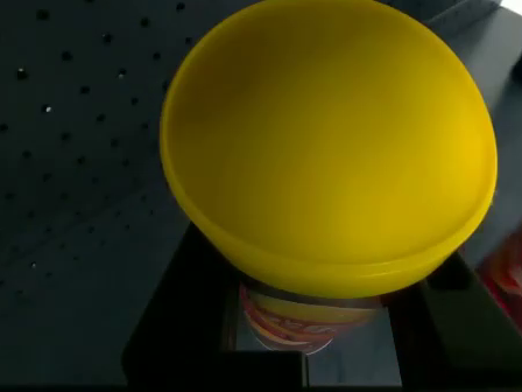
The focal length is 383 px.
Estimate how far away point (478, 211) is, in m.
0.067
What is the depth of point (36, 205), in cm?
28.5
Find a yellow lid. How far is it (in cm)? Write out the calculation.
Pixel: (326, 147)
Edge pixels: (245, 8), (410, 284)
Span in pixels = √((410 - 245)² + (284 - 8)²) = 322 px
Real span ≈ 6.6 cm
Distance from the camera = focal length × real span / span in pixels = 383 × 6.6 / 322 = 7.9 cm
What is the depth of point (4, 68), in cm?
21.8
